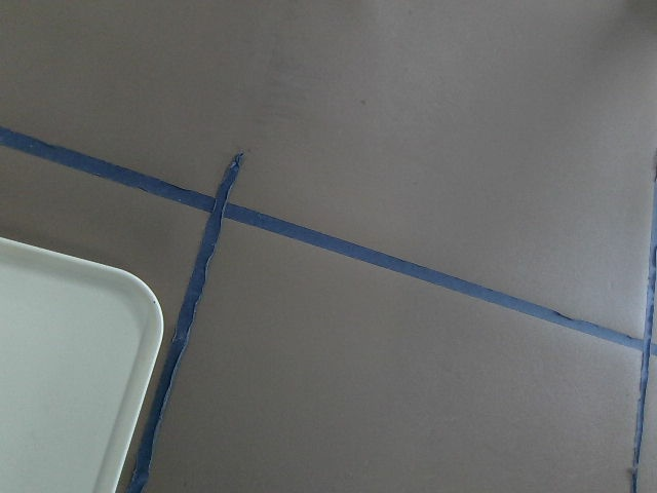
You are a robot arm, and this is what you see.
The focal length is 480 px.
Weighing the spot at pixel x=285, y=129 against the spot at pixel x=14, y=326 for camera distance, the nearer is the spot at pixel x=14, y=326.
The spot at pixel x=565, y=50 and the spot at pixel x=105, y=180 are 41.3 centimeters apart.
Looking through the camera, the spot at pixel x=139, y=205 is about 28.8 centimeters away.
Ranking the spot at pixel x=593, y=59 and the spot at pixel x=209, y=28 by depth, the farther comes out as the spot at pixel x=593, y=59.
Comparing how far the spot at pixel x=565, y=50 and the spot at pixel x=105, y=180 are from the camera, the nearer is the spot at pixel x=105, y=180.
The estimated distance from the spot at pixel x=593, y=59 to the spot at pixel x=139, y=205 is 43.5 centimeters.
